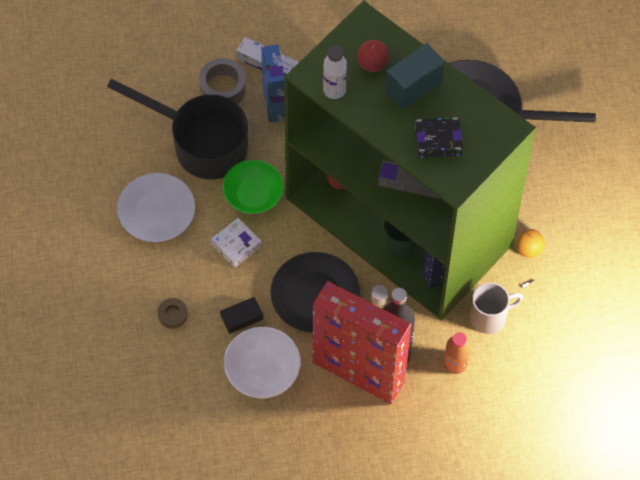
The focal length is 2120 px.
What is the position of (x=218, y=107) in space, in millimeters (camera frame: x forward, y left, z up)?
(4812, 231, 301)

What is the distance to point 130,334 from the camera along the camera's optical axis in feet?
15.115

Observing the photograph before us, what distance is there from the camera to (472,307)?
456.6 cm

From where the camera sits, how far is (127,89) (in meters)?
4.749

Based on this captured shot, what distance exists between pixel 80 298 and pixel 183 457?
44.0cm

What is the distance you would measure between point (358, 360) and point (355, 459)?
8.60 inches

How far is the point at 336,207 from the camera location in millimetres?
4741

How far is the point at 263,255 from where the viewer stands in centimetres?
469.6

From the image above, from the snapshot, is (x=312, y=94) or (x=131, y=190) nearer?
(x=312, y=94)

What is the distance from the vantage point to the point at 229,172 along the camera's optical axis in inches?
186.97

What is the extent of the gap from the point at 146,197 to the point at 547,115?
0.926 metres

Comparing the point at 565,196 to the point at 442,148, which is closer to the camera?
the point at 442,148

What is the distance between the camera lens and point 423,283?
465.8 cm

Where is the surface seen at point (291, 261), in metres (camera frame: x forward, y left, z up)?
(4.672, 0.063, -0.047)

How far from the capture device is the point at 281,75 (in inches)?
184.98

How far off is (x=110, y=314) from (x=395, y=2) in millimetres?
1032

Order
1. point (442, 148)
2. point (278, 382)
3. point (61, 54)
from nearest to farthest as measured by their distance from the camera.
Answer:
point (442, 148), point (278, 382), point (61, 54)
